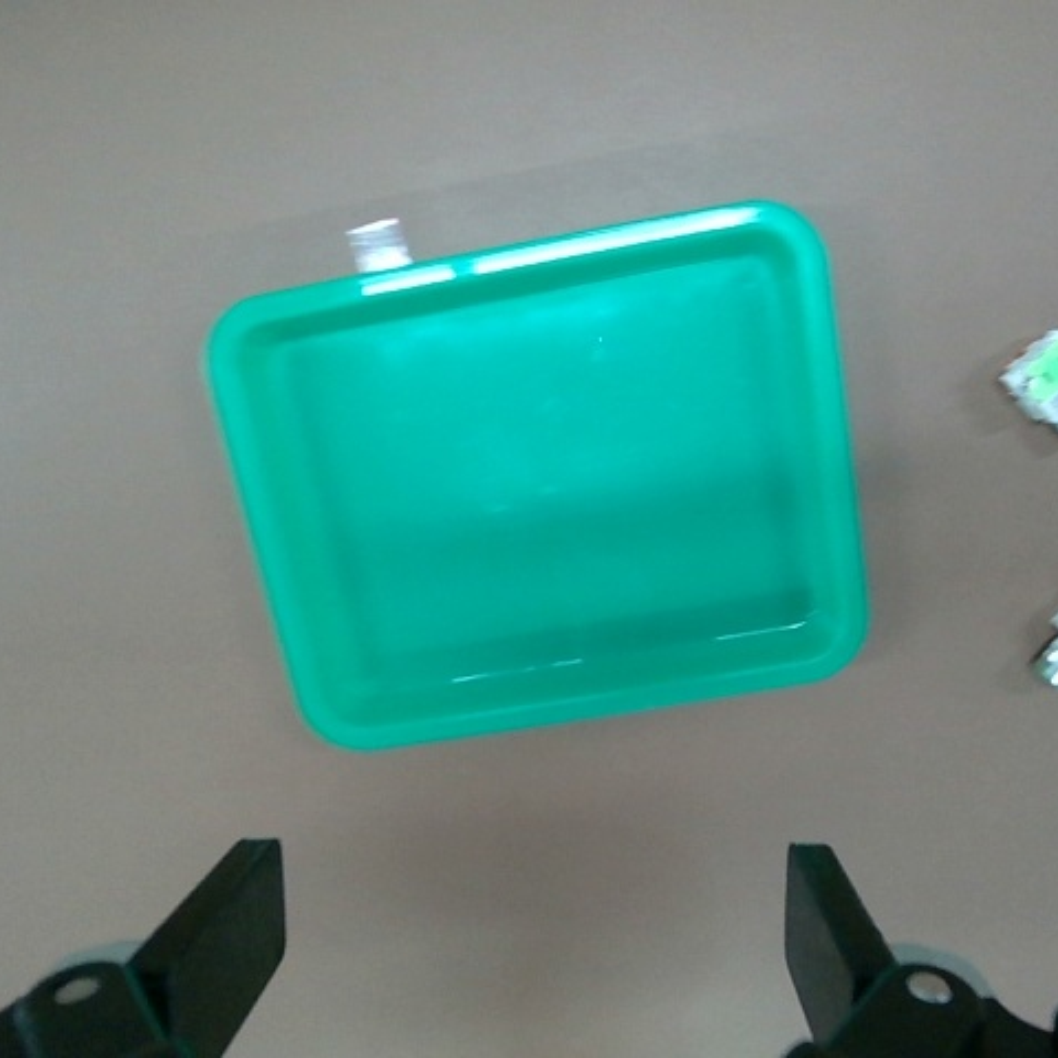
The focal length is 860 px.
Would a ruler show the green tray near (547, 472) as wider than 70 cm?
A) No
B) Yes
A) No
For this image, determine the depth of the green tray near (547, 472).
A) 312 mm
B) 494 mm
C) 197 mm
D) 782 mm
B) 494 mm
